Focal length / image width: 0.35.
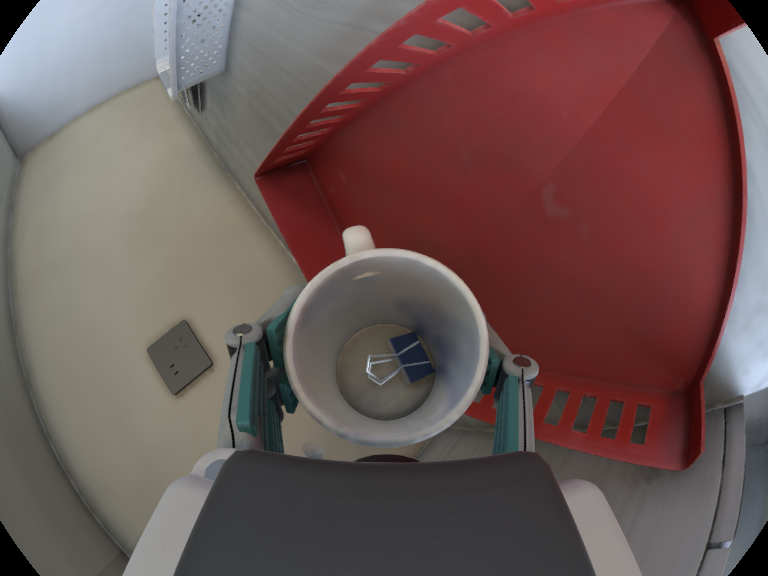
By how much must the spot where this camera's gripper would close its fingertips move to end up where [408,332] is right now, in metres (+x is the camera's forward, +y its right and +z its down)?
(0.060, 0.016, 0.007)

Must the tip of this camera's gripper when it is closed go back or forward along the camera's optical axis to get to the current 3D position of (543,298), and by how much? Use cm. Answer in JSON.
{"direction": "forward", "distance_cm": 3.5}

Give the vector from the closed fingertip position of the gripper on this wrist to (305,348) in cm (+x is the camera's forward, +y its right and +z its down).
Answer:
(-1.7, -3.6, 0.2)

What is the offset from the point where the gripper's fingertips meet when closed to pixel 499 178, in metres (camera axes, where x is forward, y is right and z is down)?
(0.011, 0.068, -0.090)

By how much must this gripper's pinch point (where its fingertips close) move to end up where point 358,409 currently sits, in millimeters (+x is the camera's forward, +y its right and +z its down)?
(36, -18, 56)

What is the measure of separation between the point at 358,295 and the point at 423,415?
70 mm

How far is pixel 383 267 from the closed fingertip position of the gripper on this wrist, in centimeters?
3.5

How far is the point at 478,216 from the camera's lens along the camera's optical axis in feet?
0.552

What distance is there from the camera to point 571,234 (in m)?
0.128

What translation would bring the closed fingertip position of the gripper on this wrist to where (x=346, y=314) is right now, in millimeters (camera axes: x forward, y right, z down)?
(23, -23, -9)

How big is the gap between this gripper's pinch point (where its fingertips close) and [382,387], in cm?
6.0

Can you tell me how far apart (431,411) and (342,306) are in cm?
7.0

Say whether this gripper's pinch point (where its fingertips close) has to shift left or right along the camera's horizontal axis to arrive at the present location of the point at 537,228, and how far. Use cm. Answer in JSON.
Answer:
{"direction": "right", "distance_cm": 9.1}

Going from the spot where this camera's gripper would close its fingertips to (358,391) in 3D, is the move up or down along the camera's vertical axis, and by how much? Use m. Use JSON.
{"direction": "down", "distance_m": 0.045}

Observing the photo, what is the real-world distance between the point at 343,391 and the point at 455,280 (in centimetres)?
11.2

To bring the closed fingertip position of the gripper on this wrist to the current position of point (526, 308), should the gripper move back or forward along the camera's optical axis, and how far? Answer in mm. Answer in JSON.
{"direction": "forward", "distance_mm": 50}

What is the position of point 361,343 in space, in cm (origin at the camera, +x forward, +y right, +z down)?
(18.7, -1.6, 3.9)

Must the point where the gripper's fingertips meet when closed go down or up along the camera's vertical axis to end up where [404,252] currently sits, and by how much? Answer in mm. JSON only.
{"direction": "up", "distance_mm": 40}

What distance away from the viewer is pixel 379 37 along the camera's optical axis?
7.6 centimetres

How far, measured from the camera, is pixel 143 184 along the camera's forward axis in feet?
1.246
